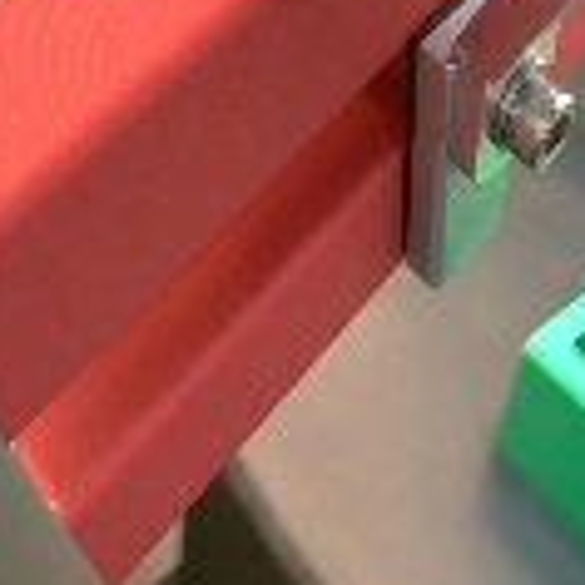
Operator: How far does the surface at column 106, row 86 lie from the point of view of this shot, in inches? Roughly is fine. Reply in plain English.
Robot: In this image, the depth of the surface at column 106, row 86 is roughly 4 in.
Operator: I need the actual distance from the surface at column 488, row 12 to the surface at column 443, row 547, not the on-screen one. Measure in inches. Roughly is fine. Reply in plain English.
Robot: The real-world distance between the surface at column 488, row 12 and the surface at column 443, row 547 is approximately 9 in.
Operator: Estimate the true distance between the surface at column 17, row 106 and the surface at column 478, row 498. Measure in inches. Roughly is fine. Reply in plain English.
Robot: The direct distance between the surface at column 17, row 106 and the surface at column 478, row 498 works out to 11 in.
